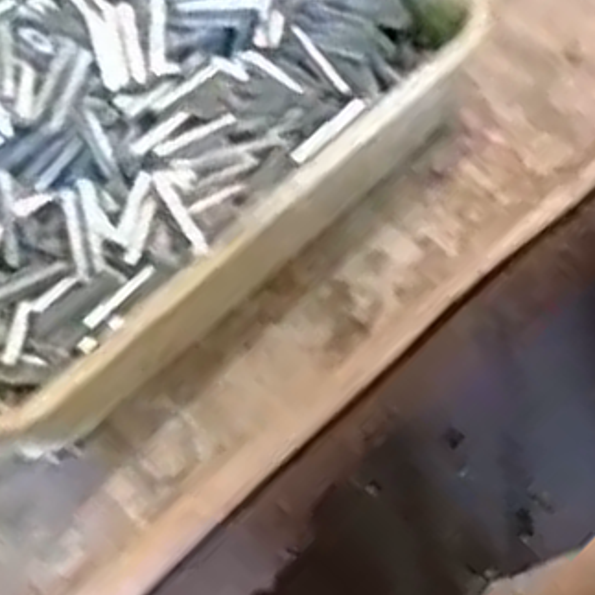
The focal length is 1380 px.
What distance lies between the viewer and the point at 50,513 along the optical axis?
0.403 meters

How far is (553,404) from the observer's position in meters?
0.933

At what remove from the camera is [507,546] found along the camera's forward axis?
3.171ft

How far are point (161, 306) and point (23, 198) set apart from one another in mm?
55

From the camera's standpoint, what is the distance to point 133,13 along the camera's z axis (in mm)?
433

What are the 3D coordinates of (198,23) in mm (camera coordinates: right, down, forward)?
(-30, -84, 434)

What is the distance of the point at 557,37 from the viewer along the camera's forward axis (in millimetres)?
447

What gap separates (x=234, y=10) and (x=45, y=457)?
149 mm

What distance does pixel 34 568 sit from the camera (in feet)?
1.297

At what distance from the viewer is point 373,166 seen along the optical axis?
0.427 metres

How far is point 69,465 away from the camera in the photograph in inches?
16.04

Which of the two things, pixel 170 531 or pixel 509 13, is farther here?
pixel 509 13

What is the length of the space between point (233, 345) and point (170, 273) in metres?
0.034

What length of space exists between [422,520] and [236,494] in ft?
1.901

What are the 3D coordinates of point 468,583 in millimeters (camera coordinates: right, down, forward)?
(120, 199, 947)

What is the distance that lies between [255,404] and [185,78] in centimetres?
10.3

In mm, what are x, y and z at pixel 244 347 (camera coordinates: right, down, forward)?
(-16, 15, 418)

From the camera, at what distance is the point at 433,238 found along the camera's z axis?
16.61 inches

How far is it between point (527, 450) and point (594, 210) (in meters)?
0.556
